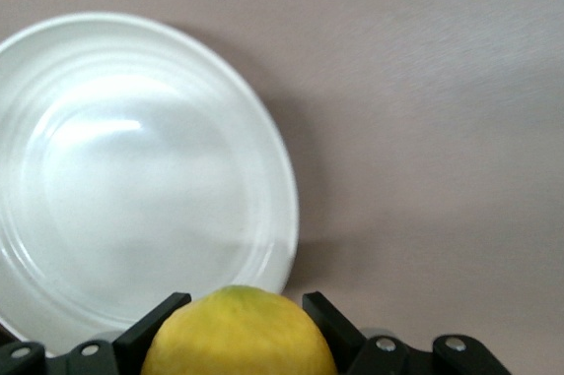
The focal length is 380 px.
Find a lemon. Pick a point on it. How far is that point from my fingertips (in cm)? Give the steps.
Where the fingertips would meet: at (248, 299), depth ~ 16.4 cm
Lemon: at (244, 341), depth ~ 10.6 cm
Forward = object depth - fingertip depth = 10.6 - 16.4 = -5.8 cm
Right of the fingertips ~ 0.3 cm
Down from the fingertips ~ -0.9 cm
Distance = sqrt(forward**2 + right**2 + down**2) = sqrt((-5.8)**2 + 0.3**2 + (-0.9)**2) = 5.9 cm
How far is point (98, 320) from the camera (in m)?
0.233
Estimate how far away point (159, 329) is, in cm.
12.0
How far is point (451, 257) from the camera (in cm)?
20.8
